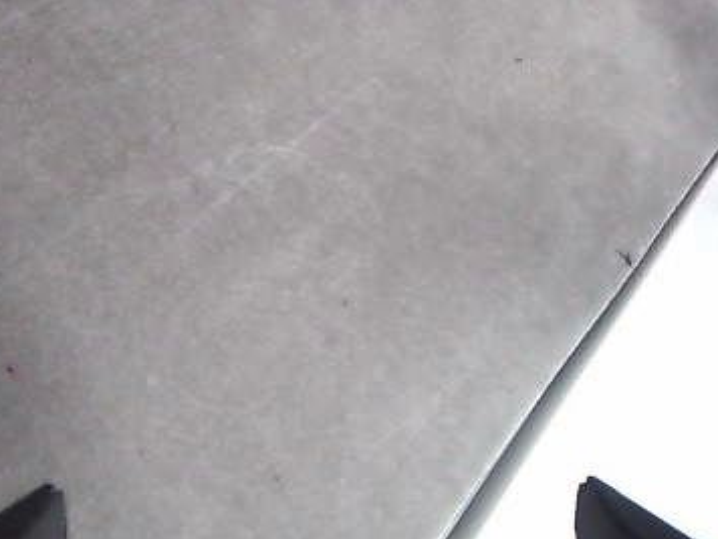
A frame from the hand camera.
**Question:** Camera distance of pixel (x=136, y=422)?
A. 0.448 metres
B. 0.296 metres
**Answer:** B.

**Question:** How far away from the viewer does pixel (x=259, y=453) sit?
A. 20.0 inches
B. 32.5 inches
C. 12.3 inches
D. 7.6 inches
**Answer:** C.

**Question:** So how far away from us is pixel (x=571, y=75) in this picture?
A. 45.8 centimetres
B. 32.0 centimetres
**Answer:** A.

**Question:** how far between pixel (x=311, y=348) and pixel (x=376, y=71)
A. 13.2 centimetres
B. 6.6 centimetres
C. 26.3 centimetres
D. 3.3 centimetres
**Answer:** A.

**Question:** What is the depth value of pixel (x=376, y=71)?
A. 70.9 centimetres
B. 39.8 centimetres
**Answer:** B.

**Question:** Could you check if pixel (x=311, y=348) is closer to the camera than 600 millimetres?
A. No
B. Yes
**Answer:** B.

